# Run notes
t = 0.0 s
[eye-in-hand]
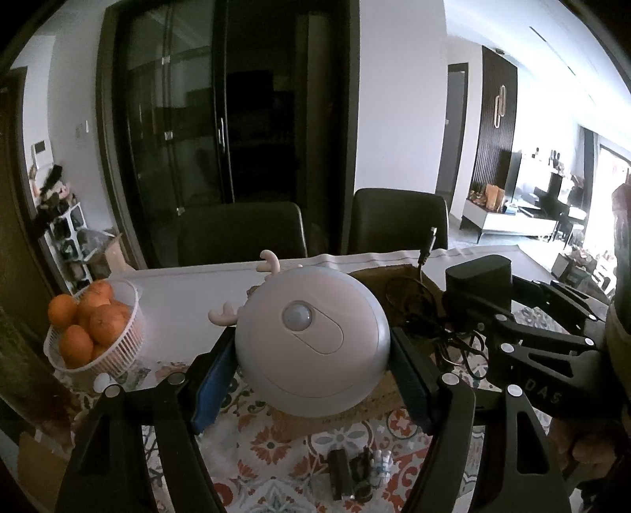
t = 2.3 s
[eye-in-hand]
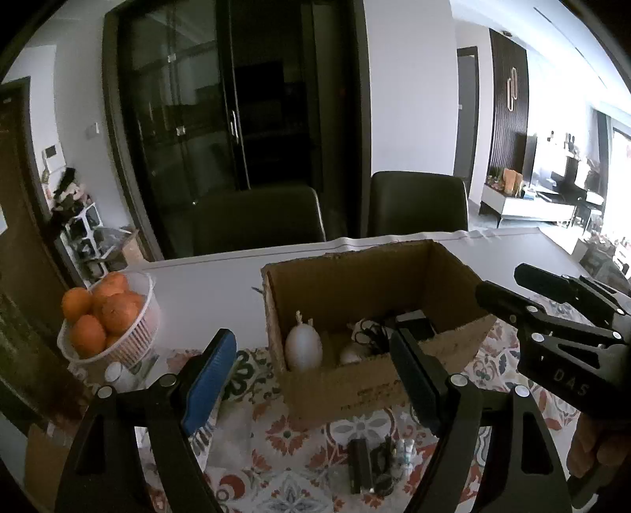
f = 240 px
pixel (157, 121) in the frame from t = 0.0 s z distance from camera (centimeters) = 102.3
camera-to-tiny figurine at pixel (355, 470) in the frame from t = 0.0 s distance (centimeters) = 21.7
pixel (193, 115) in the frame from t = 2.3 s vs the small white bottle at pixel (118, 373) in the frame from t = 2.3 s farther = pixel (193, 115) in the frame from t = 2.3 s
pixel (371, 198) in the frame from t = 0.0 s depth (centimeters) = 77.4
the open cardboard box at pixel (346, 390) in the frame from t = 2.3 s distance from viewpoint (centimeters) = 19.2
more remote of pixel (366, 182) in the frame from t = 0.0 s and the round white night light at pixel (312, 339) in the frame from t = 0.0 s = pixel (366, 182) in the frame from t = 0.0 s
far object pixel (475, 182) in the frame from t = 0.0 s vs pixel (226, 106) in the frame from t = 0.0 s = pixel (475, 182) in the frame from t = 0.0 s
